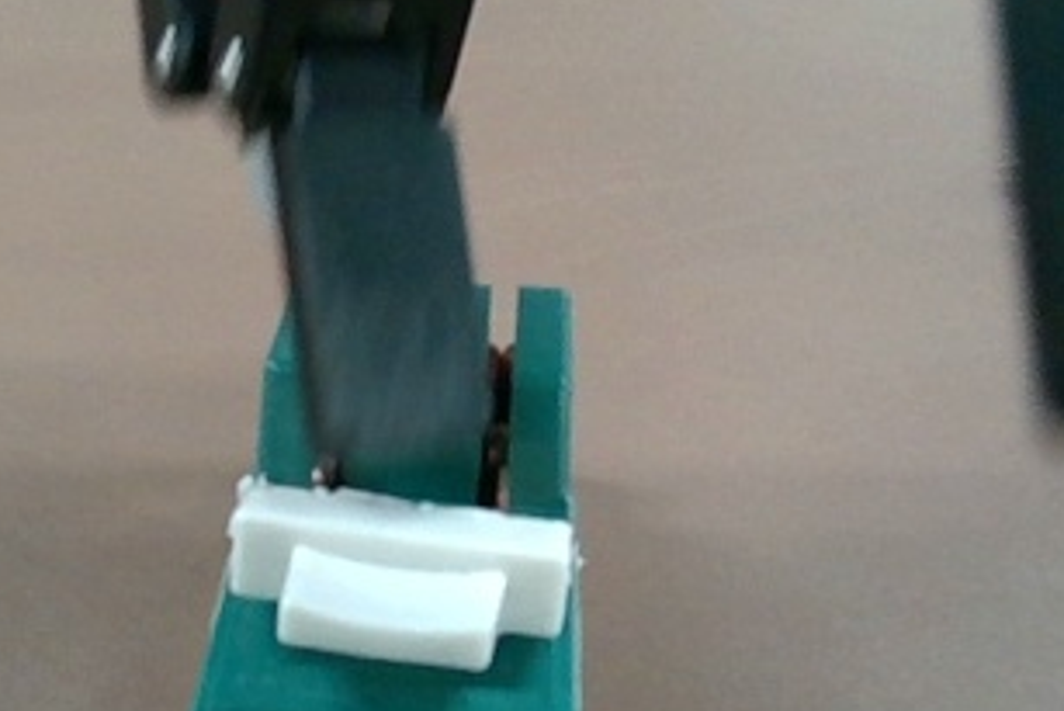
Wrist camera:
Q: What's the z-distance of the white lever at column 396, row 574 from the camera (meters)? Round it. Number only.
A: 0.15
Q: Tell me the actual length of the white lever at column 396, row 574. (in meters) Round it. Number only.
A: 0.04
